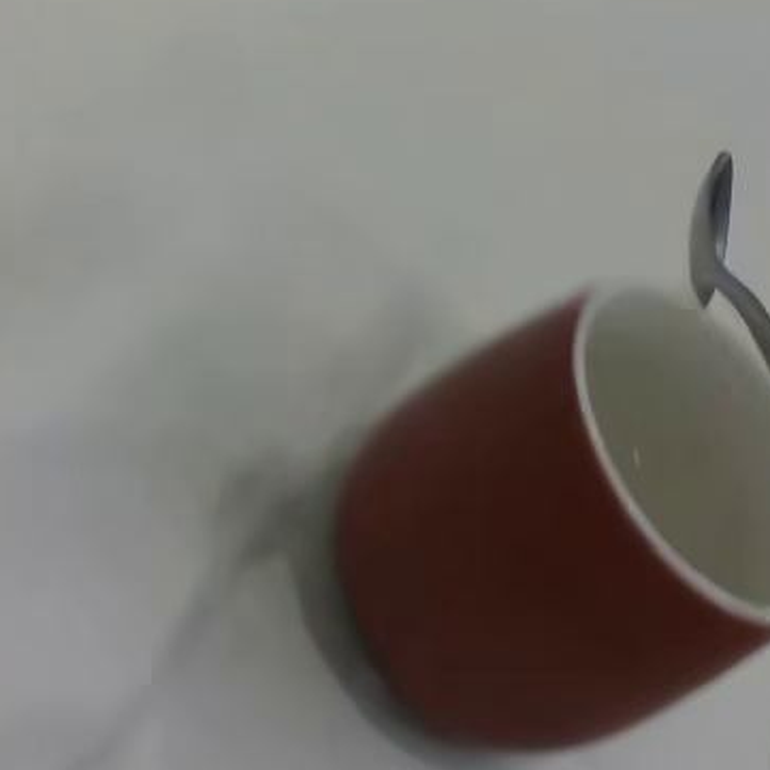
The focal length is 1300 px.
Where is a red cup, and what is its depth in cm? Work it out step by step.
Position in the image: (530, 551)
Edge pixels: (474, 353), (673, 701)
Size in pixels = √((673 - 474)² + (701 - 353)²) = 401 px
Physical size ≈ 8.5 cm
Depth = focal length × physical size / size in pixels = 1300 × 8.5 / 401 = 27.6 cm
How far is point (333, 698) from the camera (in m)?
0.295
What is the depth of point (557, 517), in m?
0.255
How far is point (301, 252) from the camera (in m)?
0.355
